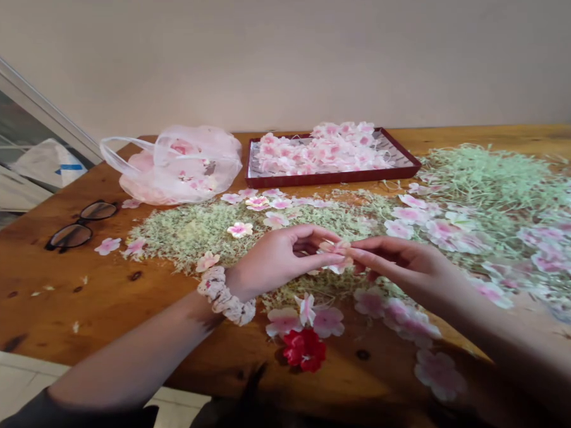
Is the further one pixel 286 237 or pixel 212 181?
pixel 212 181

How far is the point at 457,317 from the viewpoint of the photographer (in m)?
0.169

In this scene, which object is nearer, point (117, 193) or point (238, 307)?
point (238, 307)

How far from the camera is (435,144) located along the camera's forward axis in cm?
48.4

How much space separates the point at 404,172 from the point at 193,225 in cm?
40.1

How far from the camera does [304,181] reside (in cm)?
39.1

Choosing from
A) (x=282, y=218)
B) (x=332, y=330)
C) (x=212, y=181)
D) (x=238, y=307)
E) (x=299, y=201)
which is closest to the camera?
(x=238, y=307)

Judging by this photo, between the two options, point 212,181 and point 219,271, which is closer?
point 219,271

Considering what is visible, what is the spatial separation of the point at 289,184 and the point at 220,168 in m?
0.171

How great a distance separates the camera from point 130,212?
14.95 inches

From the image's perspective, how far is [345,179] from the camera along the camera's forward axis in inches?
15.40

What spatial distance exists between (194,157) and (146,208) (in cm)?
19.3

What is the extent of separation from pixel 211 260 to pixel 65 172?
3.458 ft

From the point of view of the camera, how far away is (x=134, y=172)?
31.5 centimetres

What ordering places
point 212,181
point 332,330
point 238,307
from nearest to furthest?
1. point 238,307
2. point 332,330
3. point 212,181

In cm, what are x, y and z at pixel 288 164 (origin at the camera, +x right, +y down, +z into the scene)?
(0.5, -13.6, 40.6)

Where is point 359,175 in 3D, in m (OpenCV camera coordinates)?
(0.139, -0.097, 0.384)

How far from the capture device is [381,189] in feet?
1.268

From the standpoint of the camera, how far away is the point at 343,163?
396 millimetres

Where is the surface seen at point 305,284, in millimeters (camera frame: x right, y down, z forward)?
(25, 118, 256)

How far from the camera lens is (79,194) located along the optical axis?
1.394 ft

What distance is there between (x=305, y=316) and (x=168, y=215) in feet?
1.010

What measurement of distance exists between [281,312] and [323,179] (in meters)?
0.297
